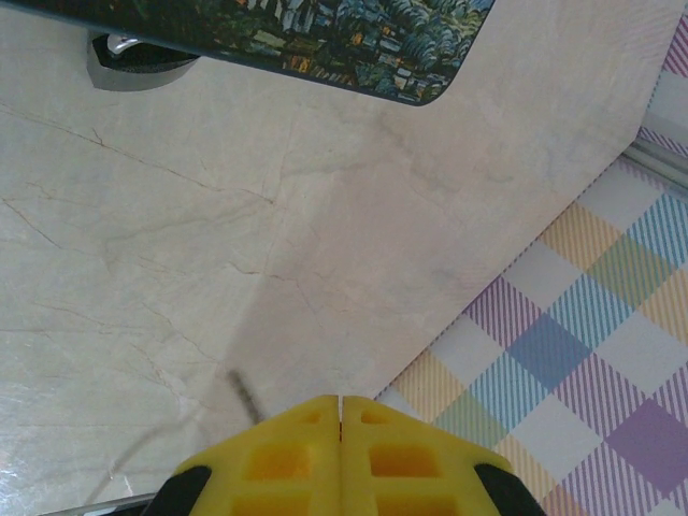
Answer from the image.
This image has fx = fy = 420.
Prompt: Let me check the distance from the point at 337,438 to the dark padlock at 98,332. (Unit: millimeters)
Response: not in frame

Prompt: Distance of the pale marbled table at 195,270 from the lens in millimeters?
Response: roughly 239 mm

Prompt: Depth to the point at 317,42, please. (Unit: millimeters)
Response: roughly 105 mm

